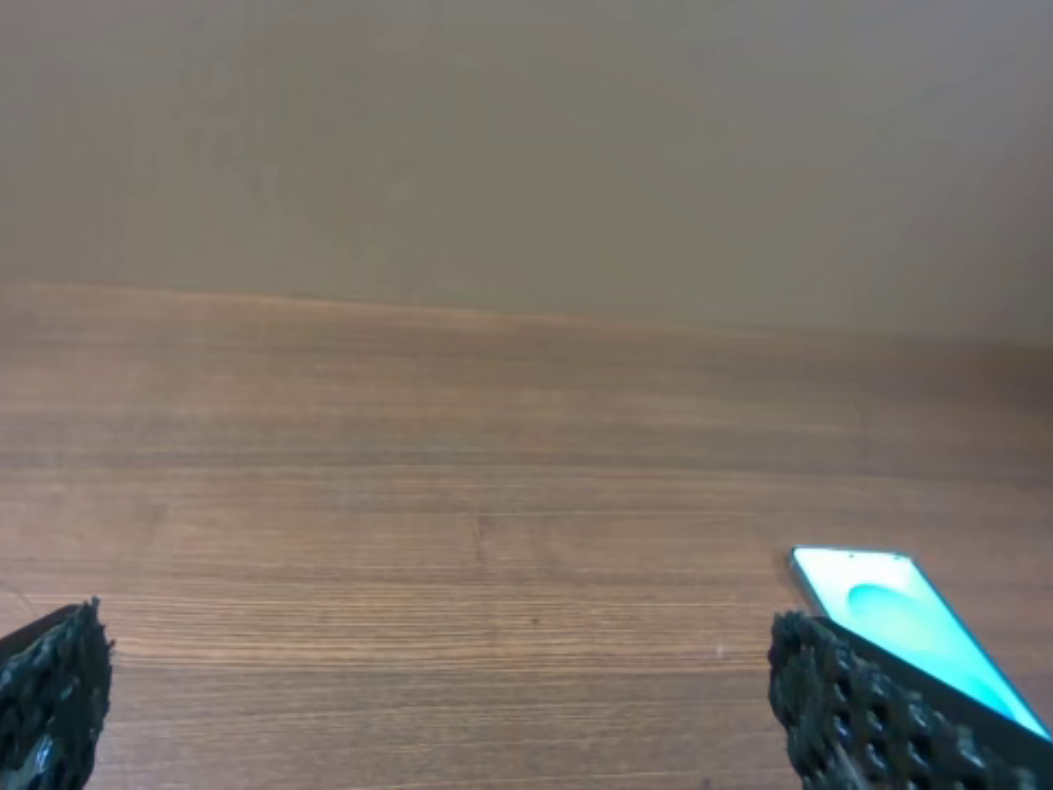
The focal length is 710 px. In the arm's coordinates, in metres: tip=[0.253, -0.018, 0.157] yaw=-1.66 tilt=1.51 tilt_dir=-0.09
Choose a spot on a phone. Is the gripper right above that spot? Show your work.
Phone: pixel (872, 589)
Where the gripper would land: below the image
Gap right in the image ~ 0.233 m
Gap up in the image ~ 0.202 m
Image right, in the arm's axes = (cos(yaw), sin(yaw)) = (cos(-1.66), sin(-1.66)) = (-0.089, -0.996)
Image up, in the arm's axes = (-sin(yaw), cos(yaw)) = (0.996, -0.089)
Move = gap right * image right + gap up * image up = 0.233 * (-0.089, -0.996) + 0.202 * (0.996, -0.089) = (0.180, -0.250) m
Goal = tip + move = (0.253, -0.018) + (0.180, -0.250) = (0.433, -0.268) m
Distance to move = sqrt(0.180**2 + (-0.250)**2) = 0.308 m
Lined up (within 0.02 m)? 0.308 >= 0.02, so no
